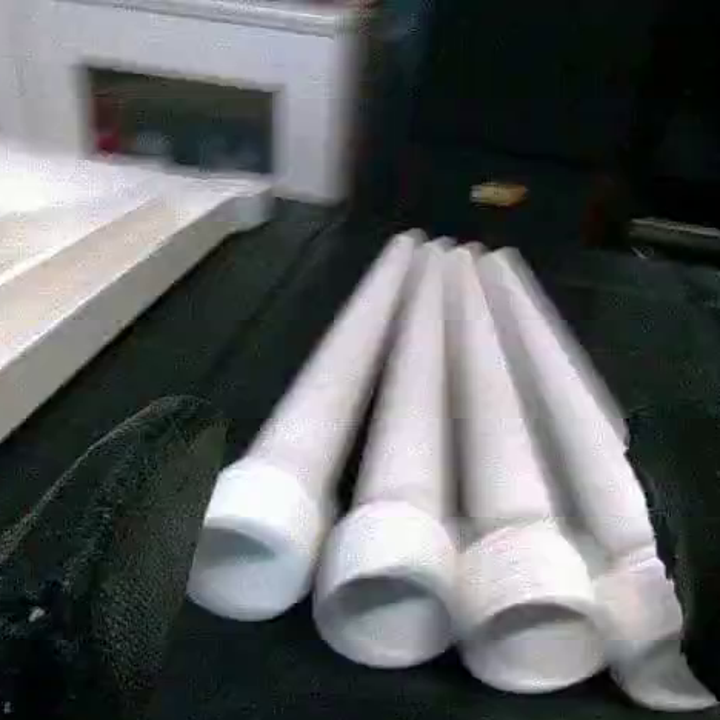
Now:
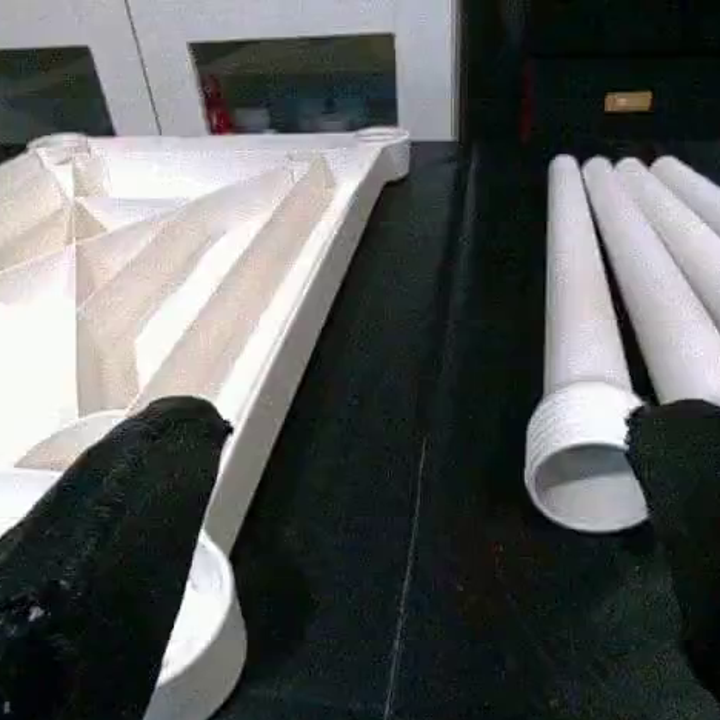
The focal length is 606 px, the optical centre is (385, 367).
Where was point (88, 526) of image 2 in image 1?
on the gripper
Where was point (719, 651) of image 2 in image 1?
on the gripper
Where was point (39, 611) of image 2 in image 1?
on the gripper
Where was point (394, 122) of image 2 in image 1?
[273, 172]
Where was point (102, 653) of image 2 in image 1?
on the gripper
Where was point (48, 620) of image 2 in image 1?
on the gripper
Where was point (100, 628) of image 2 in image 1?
on the gripper
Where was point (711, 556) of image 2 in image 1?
on the gripper
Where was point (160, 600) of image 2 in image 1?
on the gripper
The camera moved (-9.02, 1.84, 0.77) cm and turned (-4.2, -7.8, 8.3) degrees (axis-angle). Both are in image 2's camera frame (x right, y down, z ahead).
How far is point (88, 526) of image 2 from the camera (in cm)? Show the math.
In image 1: it moves with the camera, so can't triangulate
Depth ≈ 6.6 cm
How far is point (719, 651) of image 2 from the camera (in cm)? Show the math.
In image 1: it moves with the camera, so can't triangulate
Depth ≈ 7.5 cm
